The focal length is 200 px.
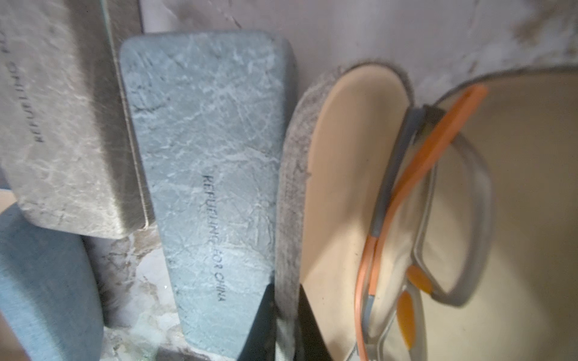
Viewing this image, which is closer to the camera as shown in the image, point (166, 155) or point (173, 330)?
point (166, 155)

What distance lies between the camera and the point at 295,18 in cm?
8.8

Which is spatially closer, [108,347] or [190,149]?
[190,149]

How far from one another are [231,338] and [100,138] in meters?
0.116

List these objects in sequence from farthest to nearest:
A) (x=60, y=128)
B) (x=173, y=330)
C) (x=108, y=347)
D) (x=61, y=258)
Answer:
(x=108, y=347) → (x=173, y=330) → (x=61, y=258) → (x=60, y=128)

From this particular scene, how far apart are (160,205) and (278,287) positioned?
63 millimetres

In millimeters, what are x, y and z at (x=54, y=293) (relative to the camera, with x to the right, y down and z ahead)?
(-143, 66, 126)

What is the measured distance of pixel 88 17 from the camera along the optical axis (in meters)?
0.080

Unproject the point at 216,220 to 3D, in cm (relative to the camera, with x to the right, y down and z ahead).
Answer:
(-3.0, 1.7, 9.0)

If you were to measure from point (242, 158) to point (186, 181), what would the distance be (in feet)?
0.090

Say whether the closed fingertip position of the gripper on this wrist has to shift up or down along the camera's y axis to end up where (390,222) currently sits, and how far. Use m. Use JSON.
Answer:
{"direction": "up", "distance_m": 0.032}

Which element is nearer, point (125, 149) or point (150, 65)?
point (150, 65)

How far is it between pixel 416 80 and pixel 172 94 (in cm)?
9.9

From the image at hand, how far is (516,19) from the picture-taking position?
0.075m

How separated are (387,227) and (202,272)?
9.3 cm

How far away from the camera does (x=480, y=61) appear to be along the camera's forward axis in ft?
0.265

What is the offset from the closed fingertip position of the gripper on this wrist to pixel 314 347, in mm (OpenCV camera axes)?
(8, -4, -34)

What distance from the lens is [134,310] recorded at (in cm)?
18.6

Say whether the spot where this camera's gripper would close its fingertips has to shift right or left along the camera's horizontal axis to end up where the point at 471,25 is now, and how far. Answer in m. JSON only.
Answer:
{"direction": "right", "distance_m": 0.071}

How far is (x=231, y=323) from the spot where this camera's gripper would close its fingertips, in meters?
0.039

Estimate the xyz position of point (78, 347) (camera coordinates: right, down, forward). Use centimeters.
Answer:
(-14.8, 11.2, 14.6)

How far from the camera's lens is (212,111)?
0.074 m

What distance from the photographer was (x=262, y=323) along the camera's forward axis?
0.070 metres

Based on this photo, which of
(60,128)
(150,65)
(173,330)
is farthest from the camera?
(173,330)

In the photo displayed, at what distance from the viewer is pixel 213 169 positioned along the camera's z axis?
82 mm

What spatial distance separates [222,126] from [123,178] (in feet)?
0.221

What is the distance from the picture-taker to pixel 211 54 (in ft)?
0.224
